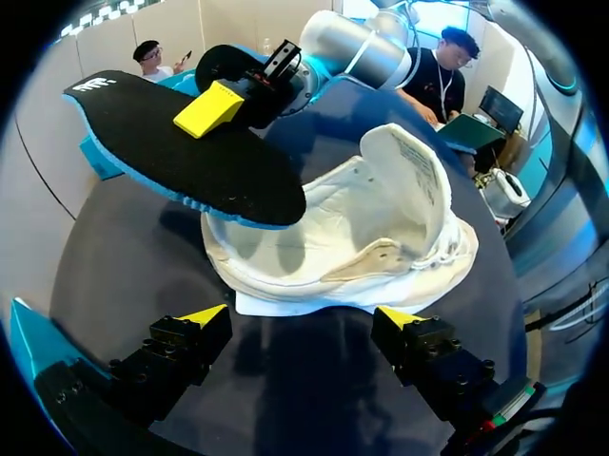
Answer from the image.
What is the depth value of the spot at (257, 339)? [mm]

about 176 millimeters

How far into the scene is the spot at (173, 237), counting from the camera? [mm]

about 239 millimeters

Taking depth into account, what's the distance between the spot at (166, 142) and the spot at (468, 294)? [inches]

about 13.2 inches

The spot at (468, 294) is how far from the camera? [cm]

about 19.2 centimeters

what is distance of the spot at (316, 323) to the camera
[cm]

about 18.7 centimeters

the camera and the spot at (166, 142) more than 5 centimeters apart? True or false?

true

